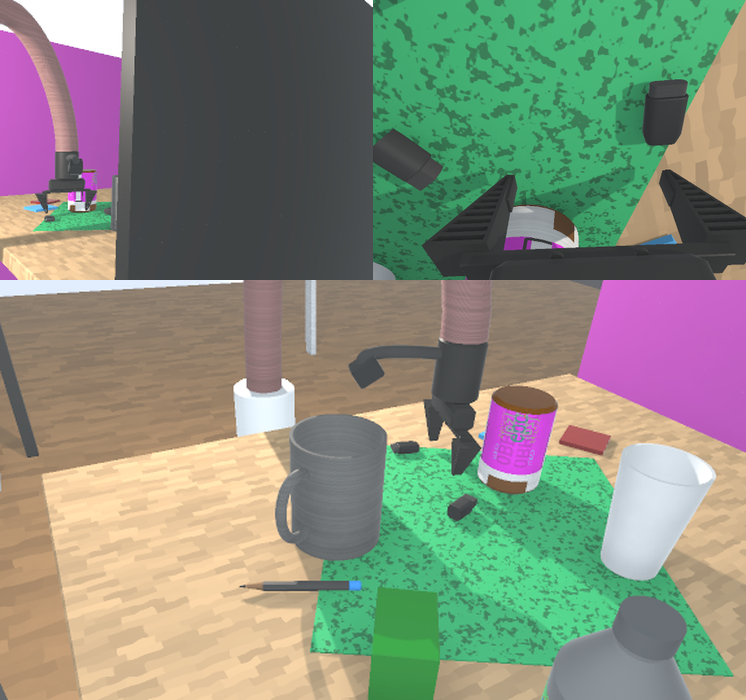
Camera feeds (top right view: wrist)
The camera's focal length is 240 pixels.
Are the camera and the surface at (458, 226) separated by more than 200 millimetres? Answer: No.
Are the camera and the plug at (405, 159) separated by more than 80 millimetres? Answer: Yes.
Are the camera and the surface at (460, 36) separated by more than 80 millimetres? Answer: Yes.
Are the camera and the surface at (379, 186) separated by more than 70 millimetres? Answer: Yes.
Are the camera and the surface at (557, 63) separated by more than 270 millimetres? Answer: No.
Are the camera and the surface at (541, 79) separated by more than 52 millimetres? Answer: Yes.
